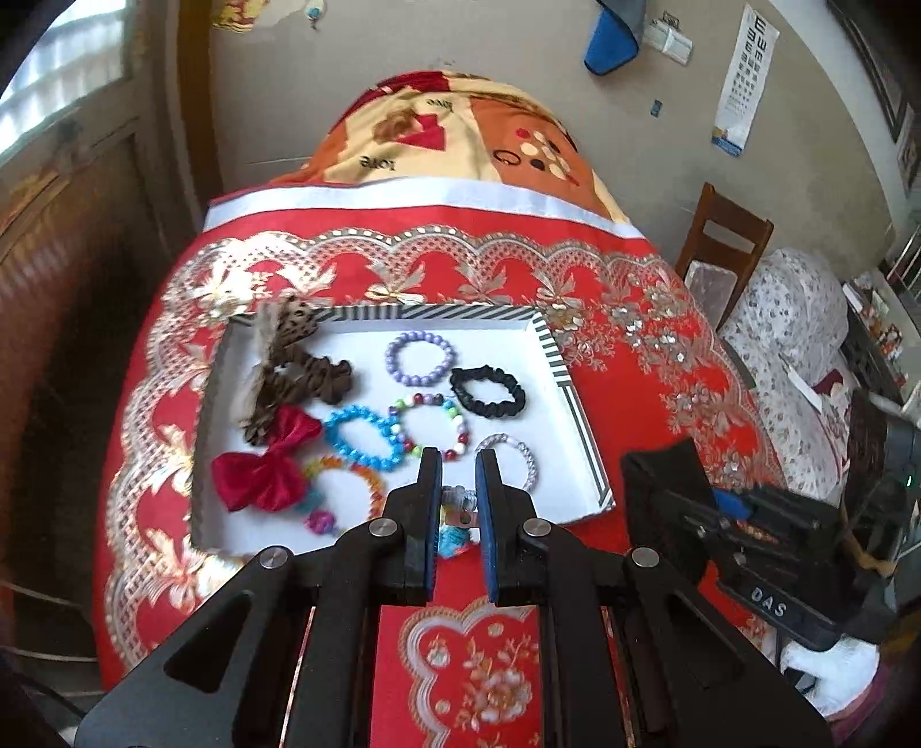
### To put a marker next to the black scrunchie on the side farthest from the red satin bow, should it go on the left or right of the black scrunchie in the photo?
Right

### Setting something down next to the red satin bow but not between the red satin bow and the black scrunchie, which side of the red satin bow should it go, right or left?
Left

